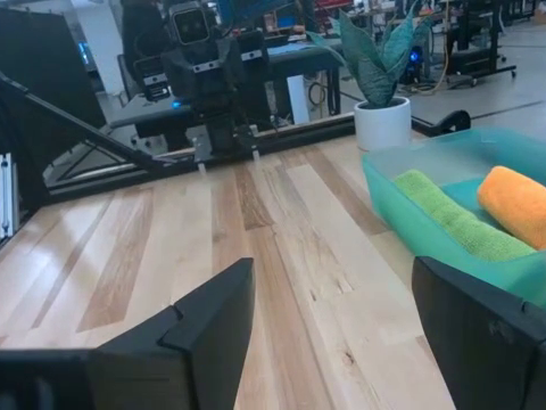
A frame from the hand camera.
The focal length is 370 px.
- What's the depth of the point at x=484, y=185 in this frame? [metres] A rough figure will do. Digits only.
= 0.40
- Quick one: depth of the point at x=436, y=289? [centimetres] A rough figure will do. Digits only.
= 9
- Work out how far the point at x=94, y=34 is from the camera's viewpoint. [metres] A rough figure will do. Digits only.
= 2.56
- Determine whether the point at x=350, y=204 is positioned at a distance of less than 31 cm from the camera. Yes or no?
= No
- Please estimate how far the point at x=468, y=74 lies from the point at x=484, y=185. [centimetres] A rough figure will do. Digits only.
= 353
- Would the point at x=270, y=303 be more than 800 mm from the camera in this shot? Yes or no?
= No
